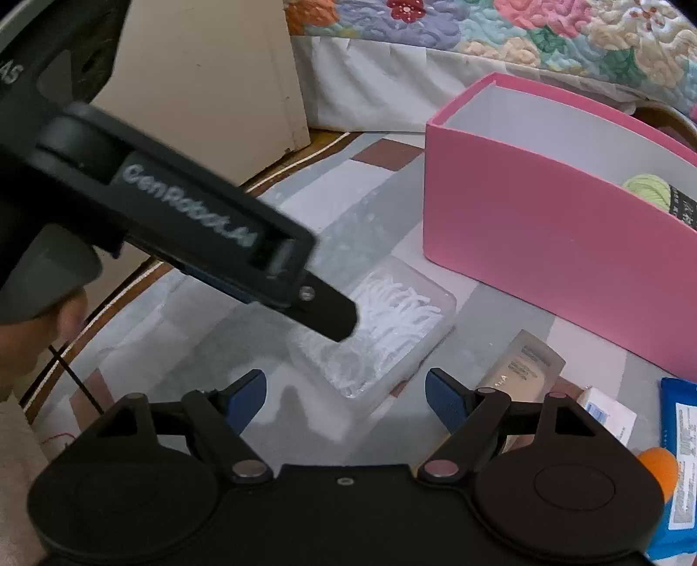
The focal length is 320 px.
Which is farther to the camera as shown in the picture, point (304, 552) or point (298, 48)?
point (298, 48)

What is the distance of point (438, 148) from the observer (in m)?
0.16

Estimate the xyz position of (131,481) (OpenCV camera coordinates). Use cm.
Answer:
(-4.1, 3.5, 4.5)

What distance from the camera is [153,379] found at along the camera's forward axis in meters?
0.21

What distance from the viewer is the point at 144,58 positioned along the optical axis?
184 millimetres

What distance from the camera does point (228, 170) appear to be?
1.074 ft

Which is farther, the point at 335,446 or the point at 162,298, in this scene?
the point at 162,298

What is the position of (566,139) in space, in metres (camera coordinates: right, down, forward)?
(0.232, -0.171, 0.250)

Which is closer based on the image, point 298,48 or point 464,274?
point 464,274

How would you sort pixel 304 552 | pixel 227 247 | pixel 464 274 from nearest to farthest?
pixel 304 552
pixel 227 247
pixel 464 274

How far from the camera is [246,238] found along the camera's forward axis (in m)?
0.09

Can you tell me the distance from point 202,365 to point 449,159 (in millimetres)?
209

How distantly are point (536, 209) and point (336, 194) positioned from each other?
0.21m

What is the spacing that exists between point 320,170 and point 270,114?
9.5 centimetres

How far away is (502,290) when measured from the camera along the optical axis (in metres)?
0.21

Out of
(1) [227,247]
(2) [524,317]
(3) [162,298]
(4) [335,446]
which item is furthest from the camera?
(3) [162,298]

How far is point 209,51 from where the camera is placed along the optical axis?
9.00 inches

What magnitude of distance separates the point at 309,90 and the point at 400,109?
133 millimetres

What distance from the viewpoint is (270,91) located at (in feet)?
1.03

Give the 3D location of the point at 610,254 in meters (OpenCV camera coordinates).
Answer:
(0.148, -0.026, 0.134)

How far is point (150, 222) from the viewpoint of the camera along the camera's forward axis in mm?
68

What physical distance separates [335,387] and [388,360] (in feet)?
0.10

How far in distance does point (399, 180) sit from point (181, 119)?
23.2 centimetres
